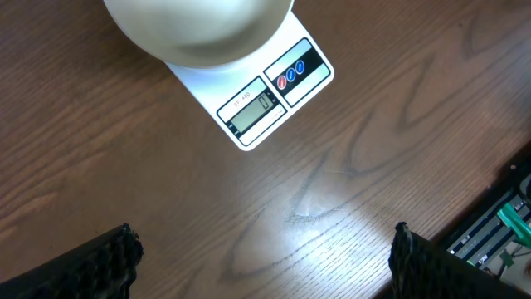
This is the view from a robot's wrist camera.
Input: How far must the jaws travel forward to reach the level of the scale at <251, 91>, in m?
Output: 0.24 metres.
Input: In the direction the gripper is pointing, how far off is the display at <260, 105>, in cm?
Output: 24 centimetres.
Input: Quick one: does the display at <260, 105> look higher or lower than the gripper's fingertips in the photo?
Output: Higher.
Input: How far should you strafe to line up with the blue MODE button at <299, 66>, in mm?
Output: Right 38 millimetres.
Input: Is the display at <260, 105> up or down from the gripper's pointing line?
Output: Down.
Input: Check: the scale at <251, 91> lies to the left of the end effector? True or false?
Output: True.
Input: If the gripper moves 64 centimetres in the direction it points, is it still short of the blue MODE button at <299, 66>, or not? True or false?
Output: False.
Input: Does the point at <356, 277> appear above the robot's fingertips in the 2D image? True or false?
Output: False.
